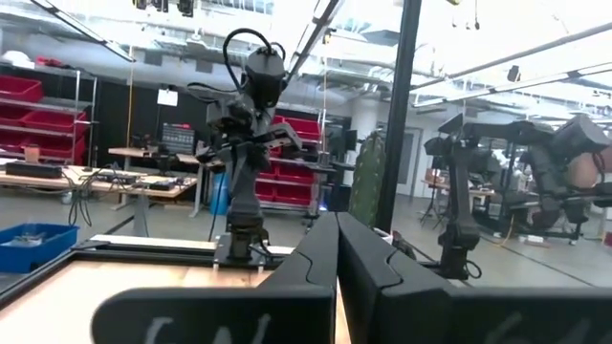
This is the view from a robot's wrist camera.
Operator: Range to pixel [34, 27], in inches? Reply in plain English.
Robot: The distance between the lens and pixel [34, 27] is 172.6 in.
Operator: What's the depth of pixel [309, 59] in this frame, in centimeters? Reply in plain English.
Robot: In this image, the depth of pixel [309, 59] is roughly 485.4 cm.
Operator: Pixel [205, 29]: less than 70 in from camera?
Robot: no
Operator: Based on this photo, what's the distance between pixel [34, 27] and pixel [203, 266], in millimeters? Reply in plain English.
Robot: Taking depth into account, pixel [34, 27] and pixel [203, 266] are 5656 mm apart.
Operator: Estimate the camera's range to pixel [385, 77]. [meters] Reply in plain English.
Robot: The camera is separated from pixel [385, 77] by 5.017 m.
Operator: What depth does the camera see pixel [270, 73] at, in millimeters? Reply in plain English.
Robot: Pixel [270, 73] has a depth from the camera of 482 mm.
